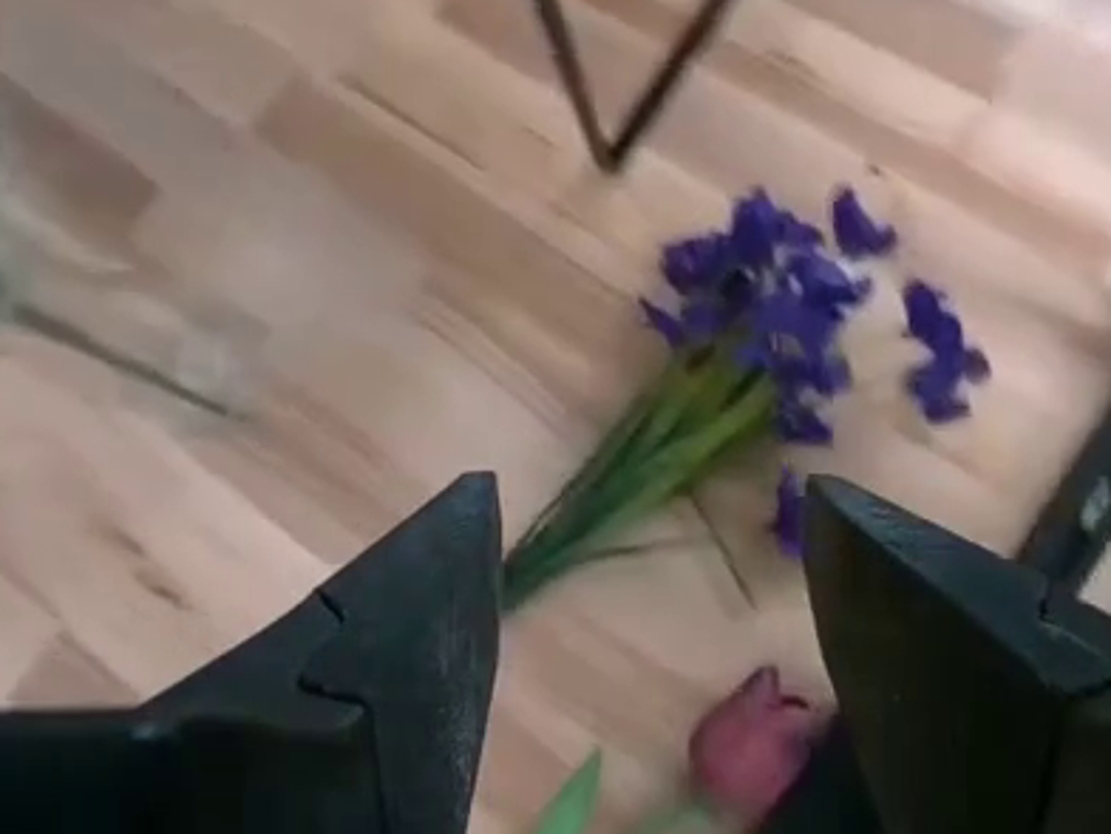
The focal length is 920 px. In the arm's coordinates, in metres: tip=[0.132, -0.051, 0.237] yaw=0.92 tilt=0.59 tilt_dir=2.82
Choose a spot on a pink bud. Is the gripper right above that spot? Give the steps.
Pink bud: pixel (746, 744)
Going straight down, the gripper lands at: (748, 524)
Offset right in the picture ≈ -0.001 m
Offset up in the picture ≈ -0.075 m
Picture right, in the arm's axes = (cos(yaw), sin(yaw)) = (cos(0.92), sin(0.92)) = (0.606, 0.796)
Picture up, in the arm's axes = (-sin(yaw), cos(yaw)) = (-0.796, 0.606)
Move = offset right × picture right + offset up × picture up = -0.001 × (0.606, 0.796) + (-0.075) × (-0.796, 0.606) = (0.059, -0.046) m
Target = tip + move = (0.132, -0.051) + (0.059, -0.046) = (0.191, -0.097) m
Length of the move = √(0.059² + (-0.046)²) = 0.075 m
Lined up (within 0.02 m)? 0.075 ≥ 0.02, so no
